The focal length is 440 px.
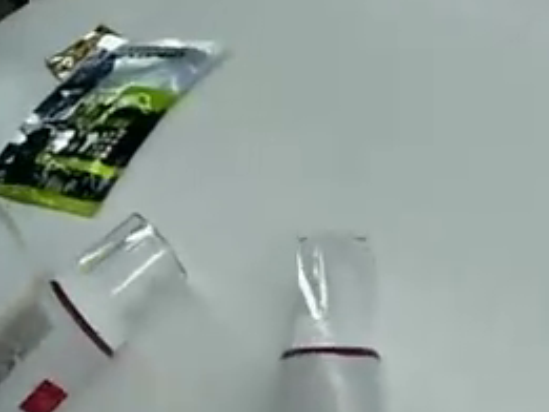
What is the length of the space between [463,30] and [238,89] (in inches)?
6.60

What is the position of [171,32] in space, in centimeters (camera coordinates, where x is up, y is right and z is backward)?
(14.1, -8.7, -33.7)

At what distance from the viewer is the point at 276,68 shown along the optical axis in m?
0.268

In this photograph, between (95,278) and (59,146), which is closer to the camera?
(95,278)

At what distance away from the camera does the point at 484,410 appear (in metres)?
0.116

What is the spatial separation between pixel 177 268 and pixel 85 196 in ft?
0.286

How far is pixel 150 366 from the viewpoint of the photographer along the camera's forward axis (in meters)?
0.146

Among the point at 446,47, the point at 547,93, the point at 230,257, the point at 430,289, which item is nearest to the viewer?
the point at 430,289

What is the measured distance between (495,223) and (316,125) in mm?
101

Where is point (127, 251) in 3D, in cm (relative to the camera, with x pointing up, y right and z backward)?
(-1.4, -5.2, -14.9)

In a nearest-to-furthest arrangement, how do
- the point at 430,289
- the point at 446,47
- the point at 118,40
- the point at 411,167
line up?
the point at 430,289 < the point at 411,167 < the point at 446,47 < the point at 118,40

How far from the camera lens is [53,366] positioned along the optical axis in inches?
5.00

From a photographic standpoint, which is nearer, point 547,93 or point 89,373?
point 89,373

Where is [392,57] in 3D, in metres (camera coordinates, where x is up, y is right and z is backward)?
(0.095, 0.070, -0.263)

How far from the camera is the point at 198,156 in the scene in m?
0.219

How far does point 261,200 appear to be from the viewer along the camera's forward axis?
0.191 meters

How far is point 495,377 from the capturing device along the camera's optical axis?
0.123 metres

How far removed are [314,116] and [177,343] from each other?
0.134 metres

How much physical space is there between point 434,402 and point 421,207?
83 millimetres

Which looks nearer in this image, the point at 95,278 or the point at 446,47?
the point at 95,278

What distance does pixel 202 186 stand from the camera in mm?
204

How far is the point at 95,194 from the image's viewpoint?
212 mm

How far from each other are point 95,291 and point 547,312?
0.158 m
